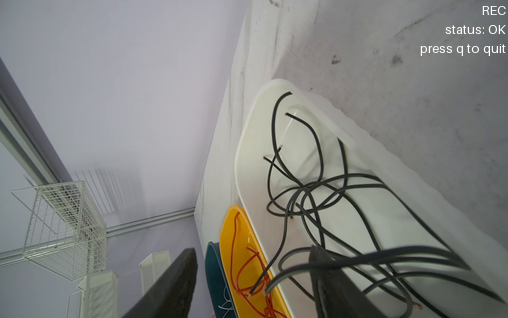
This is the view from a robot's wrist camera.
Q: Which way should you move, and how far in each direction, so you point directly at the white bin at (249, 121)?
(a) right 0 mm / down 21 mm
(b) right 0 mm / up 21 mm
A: b
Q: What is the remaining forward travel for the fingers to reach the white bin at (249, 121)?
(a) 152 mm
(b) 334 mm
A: a
